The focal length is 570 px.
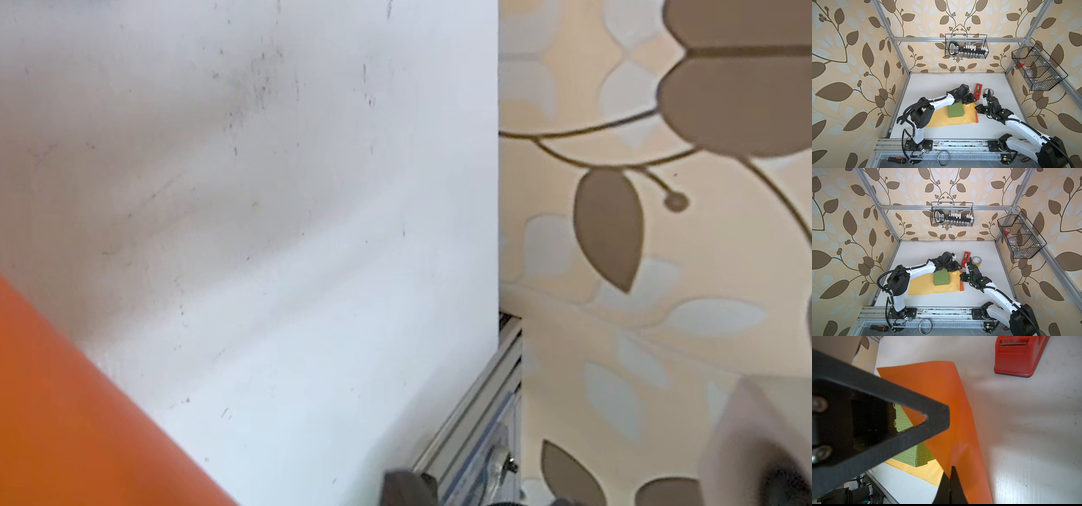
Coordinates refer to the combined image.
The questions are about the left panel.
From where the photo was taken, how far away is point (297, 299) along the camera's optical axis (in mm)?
302

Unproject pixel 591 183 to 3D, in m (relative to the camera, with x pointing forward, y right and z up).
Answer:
(0.574, 0.162, 0.064)

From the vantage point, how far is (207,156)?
0.228m

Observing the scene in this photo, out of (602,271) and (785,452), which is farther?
(602,271)

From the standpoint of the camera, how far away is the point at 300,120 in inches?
10.95

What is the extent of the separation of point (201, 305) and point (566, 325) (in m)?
0.469

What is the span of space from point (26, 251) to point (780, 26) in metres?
0.516

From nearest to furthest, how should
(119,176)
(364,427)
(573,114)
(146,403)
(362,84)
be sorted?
(119,176) → (146,403) → (362,84) → (364,427) → (573,114)

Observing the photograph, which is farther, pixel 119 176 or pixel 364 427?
pixel 364 427

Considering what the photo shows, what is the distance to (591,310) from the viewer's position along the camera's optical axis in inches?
24.53

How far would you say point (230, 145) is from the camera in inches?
9.37

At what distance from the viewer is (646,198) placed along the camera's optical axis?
558mm

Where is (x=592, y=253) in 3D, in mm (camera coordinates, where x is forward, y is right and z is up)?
(600, 168, 4)

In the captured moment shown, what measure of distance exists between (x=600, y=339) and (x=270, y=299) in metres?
0.432

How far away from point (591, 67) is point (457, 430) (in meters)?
0.319

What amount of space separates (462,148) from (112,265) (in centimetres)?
31.1

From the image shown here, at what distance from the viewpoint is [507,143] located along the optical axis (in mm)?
592

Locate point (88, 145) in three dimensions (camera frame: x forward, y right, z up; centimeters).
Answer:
(17.7, -11.0, 3.4)

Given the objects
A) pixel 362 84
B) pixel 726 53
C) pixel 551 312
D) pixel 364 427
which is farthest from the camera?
pixel 551 312

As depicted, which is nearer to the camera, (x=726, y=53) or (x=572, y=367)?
(x=726, y=53)

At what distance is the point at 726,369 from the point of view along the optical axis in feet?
1.923

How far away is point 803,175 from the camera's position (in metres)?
0.501

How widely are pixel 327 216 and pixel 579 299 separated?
14.84 inches
